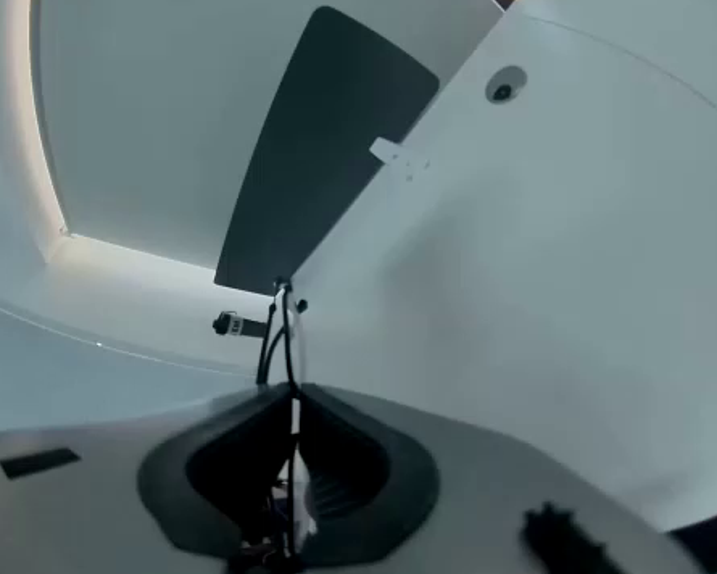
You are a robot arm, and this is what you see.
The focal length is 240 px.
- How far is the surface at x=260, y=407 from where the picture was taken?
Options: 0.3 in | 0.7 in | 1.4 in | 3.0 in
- 3.0 in
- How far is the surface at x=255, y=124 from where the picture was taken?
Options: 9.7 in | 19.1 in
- 19.1 in
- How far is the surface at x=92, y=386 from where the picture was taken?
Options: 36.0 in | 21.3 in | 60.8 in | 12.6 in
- 21.3 in
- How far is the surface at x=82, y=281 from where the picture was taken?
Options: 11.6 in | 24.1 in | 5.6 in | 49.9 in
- 24.1 in
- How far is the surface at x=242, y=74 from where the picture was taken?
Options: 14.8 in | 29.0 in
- 14.8 in
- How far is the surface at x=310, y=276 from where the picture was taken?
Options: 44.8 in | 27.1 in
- 27.1 in
